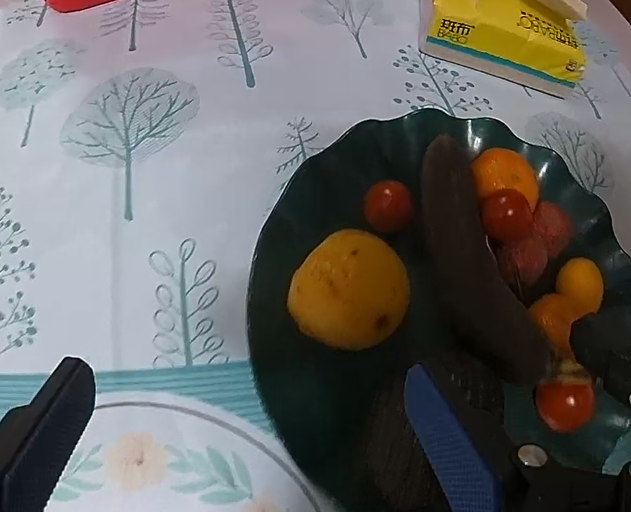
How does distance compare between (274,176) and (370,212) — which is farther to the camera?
(274,176)

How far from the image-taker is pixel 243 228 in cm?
23.6

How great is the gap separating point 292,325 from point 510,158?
152 millimetres

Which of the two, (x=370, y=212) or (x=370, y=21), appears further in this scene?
(x=370, y=21)

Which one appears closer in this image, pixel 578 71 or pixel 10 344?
pixel 10 344

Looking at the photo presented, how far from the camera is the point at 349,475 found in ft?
0.567

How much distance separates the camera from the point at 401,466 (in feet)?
0.506

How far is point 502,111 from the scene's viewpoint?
0.291 meters

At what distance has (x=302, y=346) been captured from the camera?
19.7 cm

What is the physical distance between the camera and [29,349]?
0.196 m

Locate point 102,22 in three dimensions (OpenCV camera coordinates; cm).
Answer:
(-17.7, -20.5, 30.0)

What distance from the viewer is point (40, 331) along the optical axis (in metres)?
0.201

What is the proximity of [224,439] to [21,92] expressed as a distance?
29.6cm

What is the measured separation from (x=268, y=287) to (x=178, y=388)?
69 millimetres

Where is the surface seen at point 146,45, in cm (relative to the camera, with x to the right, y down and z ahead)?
(-12.7, -16.6, 28.9)

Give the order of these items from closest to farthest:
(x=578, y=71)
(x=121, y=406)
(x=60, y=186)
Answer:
(x=121, y=406), (x=60, y=186), (x=578, y=71)

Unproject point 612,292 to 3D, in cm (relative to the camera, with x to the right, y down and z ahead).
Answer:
(18.7, 2.3, 22.2)

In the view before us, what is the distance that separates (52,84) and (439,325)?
1.043 feet

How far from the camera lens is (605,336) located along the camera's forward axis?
4.52 inches

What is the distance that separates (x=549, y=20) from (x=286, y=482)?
36.2 cm

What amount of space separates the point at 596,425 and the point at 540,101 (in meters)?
0.243

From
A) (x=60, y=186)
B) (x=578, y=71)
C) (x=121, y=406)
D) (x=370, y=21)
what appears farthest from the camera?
(x=370, y=21)

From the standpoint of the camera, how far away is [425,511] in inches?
6.72
